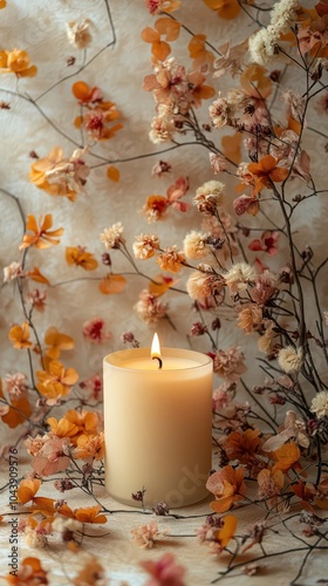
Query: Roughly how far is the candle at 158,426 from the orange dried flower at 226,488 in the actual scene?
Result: 6.2 cm
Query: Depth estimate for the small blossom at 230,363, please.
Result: 88.3 cm
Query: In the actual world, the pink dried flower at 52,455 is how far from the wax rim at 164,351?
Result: 11.1 cm
